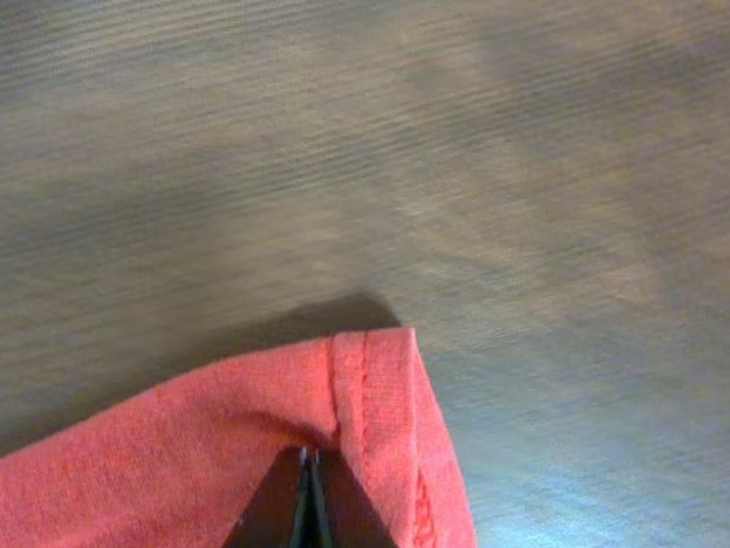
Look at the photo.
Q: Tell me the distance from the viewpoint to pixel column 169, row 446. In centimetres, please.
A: Roughly 9.5 centimetres
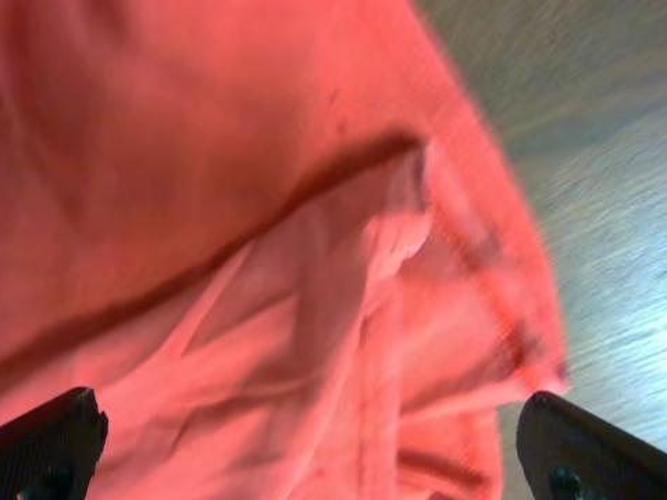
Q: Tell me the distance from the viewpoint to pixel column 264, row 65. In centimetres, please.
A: Roughly 17.7 centimetres
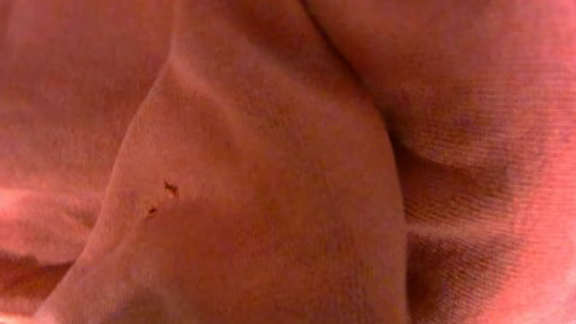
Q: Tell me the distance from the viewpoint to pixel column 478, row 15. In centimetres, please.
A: Roughly 7.4 centimetres
